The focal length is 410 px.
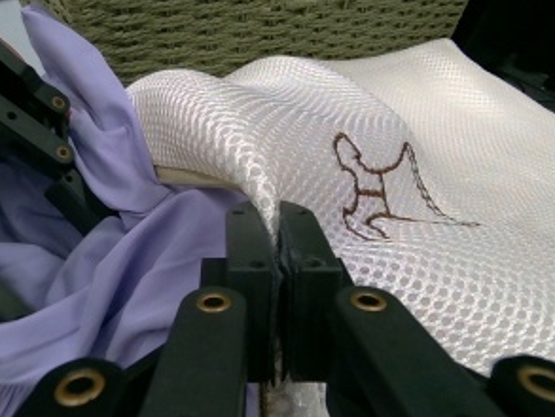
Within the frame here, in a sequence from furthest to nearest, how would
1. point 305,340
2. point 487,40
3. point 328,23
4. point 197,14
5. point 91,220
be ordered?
point 487,40 > point 328,23 > point 197,14 > point 91,220 > point 305,340

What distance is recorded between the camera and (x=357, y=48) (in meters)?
0.376

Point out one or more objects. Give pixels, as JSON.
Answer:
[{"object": "mesh", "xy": [421, 169]}]

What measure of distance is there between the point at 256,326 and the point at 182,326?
1.9 centimetres

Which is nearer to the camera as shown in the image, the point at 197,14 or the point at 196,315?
the point at 196,315

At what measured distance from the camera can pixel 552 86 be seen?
5.876 feet

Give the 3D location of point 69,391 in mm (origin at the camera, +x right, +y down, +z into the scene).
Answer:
(-27, 24, 52)

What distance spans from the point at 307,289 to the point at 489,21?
1.883 metres

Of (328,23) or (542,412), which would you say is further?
(328,23)

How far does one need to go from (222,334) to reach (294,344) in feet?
0.071

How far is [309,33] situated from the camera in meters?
0.330

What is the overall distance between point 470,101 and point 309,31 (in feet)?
0.512

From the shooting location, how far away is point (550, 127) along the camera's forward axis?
1.154 ft

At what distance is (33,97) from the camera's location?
16.7 centimetres

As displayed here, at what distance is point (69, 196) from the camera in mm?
172

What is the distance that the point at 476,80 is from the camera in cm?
38.6

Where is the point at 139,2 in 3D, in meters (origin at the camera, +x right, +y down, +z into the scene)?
(-0.080, -0.120, 0.230)

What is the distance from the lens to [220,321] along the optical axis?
0.063m
